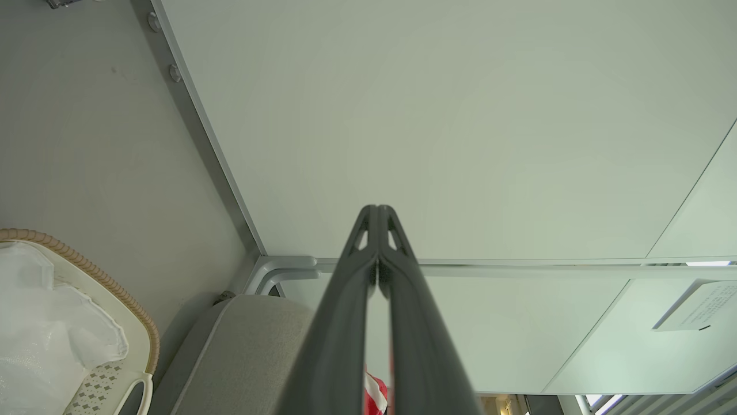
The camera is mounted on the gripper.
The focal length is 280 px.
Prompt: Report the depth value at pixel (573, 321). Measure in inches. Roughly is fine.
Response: 36 in

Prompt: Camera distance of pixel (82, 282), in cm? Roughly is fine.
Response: 31 cm

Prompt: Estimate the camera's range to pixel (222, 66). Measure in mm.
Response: 556 mm

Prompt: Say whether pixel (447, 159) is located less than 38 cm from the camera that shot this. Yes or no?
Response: no

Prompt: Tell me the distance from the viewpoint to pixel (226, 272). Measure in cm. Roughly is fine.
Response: 79 cm

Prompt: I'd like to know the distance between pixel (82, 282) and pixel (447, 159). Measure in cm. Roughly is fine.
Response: 64 cm

